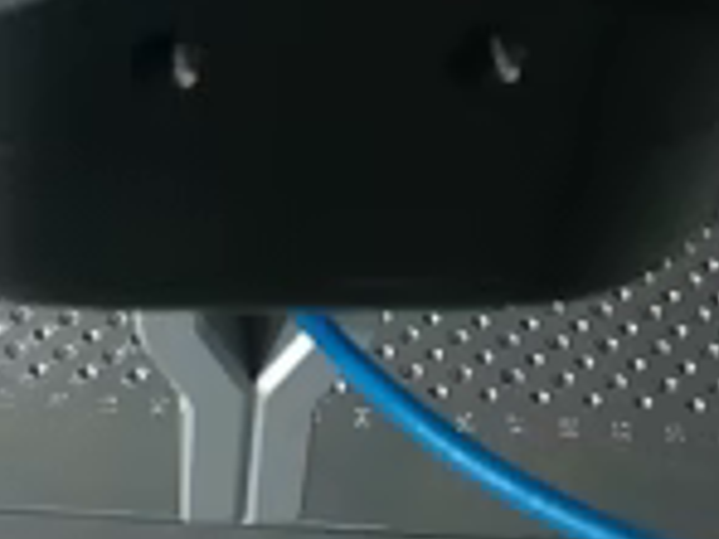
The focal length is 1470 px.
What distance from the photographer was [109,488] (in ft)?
1.77

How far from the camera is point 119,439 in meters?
0.56

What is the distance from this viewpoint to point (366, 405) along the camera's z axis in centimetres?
58.7

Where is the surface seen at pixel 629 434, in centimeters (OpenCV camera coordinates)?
(10.3, 6.5, 59.2)

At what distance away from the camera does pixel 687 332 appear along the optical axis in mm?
636

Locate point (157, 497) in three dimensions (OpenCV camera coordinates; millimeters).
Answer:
(-74, 84, 539)

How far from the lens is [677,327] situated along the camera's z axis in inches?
25.08

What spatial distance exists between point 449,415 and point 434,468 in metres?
0.03

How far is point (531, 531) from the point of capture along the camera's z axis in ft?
1.81

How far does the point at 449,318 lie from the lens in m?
0.62

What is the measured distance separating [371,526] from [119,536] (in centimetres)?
9.3

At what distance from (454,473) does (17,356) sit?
0.586ft

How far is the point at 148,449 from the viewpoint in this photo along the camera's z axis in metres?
0.56

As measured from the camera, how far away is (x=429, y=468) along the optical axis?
567 mm

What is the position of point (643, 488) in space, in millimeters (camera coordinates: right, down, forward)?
(106, 83, 573)
